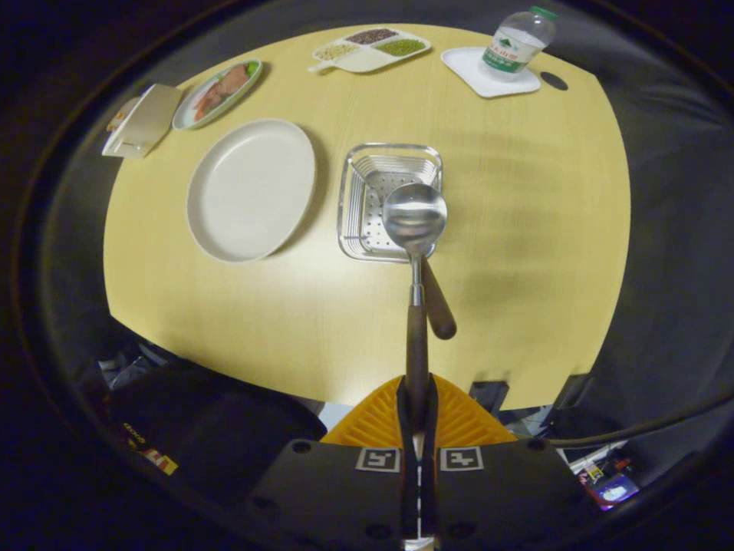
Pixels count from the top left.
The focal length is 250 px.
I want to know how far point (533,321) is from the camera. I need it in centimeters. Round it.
About 28 centimeters.
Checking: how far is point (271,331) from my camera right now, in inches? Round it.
Looks like 13 inches.
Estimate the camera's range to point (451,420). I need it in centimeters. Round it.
That's 8 centimeters.
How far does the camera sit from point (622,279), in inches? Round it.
Approximately 10 inches.
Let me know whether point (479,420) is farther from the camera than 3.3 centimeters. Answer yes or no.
Yes
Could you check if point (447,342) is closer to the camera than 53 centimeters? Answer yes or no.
Yes
